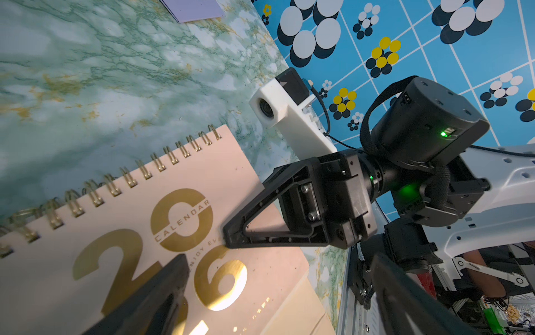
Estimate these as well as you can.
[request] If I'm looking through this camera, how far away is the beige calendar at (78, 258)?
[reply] 9.2 centimeters
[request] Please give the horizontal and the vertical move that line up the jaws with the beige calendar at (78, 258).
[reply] left: 9.7 centimeters, up: 0.5 centimeters
